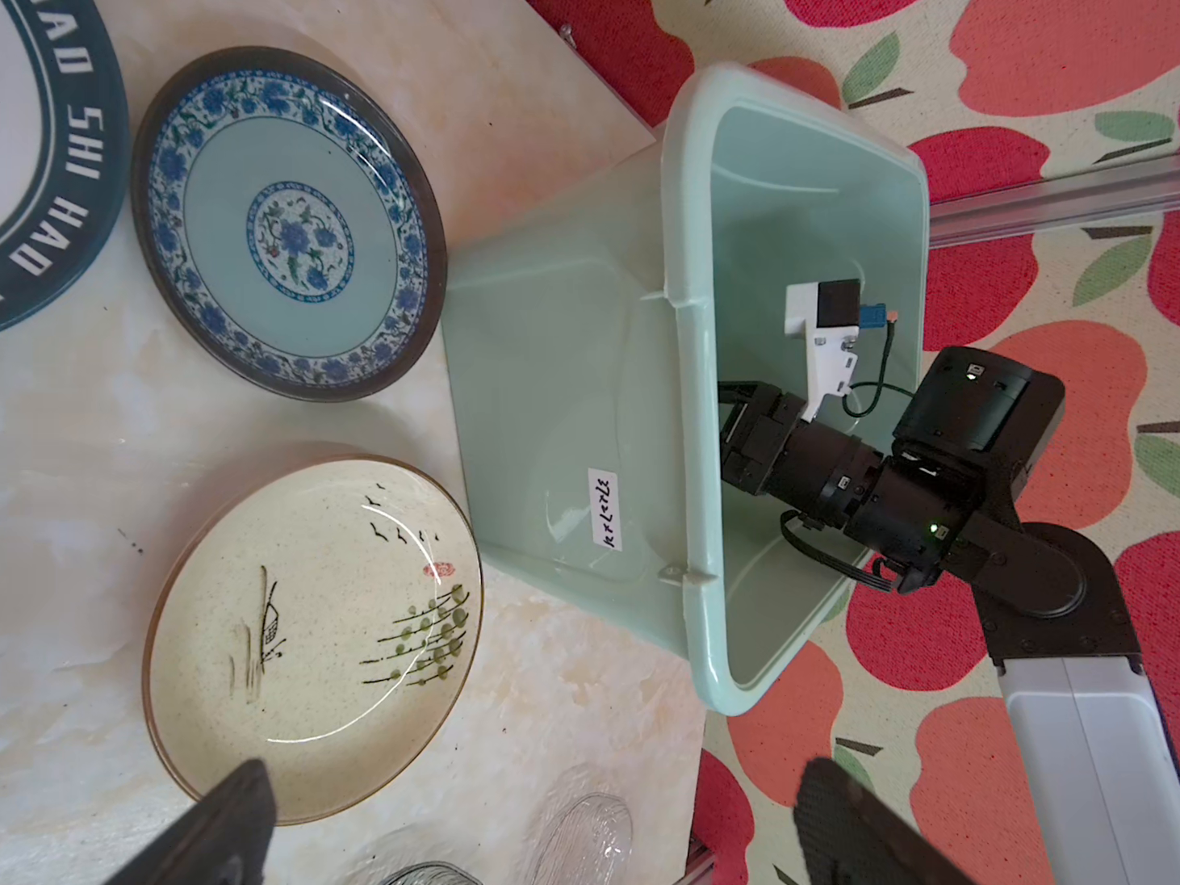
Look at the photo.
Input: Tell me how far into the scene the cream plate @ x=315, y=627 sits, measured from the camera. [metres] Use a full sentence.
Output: The cream plate @ x=315, y=627 has a depth from the camera of 0.296 metres.
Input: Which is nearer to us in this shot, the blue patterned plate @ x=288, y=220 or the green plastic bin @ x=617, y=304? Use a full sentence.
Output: From the camera's viewpoint, the closer of the blue patterned plate @ x=288, y=220 and the green plastic bin @ x=617, y=304 is the green plastic bin.
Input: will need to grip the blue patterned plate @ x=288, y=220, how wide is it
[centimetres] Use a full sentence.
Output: The width of the blue patterned plate @ x=288, y=220 is 14.7 centimetres.
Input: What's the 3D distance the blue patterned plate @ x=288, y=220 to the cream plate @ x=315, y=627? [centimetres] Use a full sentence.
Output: The distance separating the blue patterned plate @ x=288, y=220 and the cream plate @ x=315, y=627 is roughly 19.9 centimetres.
